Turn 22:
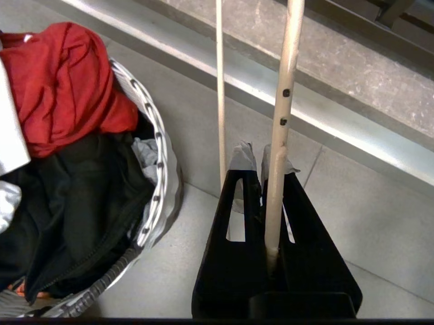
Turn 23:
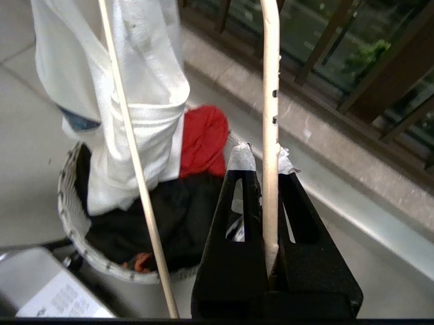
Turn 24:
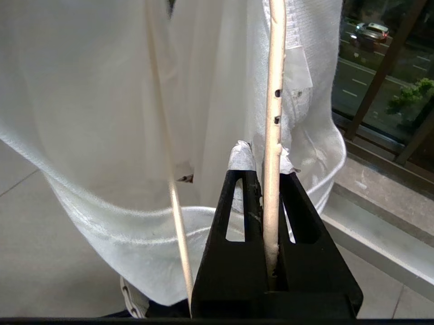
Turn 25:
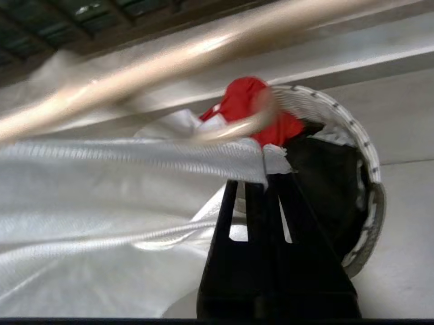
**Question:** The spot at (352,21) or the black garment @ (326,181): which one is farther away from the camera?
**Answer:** spot at (352,21)

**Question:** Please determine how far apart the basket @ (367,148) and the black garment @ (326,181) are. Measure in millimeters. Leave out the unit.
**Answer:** 73

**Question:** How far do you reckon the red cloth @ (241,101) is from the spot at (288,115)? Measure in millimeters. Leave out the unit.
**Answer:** 109

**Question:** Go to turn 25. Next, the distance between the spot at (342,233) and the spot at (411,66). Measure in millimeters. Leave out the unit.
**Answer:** 545

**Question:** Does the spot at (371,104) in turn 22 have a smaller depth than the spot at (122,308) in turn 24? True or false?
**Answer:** true

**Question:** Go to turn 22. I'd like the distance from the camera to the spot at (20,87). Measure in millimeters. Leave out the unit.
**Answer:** 334

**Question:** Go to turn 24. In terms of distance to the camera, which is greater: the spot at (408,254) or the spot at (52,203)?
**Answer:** spot at (52,203)

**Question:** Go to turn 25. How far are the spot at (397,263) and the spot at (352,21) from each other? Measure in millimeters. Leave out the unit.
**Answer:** 533

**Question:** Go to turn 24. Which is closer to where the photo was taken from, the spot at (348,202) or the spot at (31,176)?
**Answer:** spot at (348,202)

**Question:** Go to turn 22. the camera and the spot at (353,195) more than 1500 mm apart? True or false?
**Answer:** false

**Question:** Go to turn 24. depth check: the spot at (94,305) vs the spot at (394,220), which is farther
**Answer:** spot at (94,305)

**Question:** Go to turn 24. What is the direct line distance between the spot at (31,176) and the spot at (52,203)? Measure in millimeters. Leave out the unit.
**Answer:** 154

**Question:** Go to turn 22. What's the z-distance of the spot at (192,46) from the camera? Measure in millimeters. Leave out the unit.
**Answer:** 619

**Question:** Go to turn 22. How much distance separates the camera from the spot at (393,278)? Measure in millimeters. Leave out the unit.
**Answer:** 673

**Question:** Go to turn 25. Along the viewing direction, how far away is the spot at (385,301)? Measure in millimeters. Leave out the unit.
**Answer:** 631

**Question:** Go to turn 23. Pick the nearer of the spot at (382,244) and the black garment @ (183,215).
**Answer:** black garment @ (183,215)

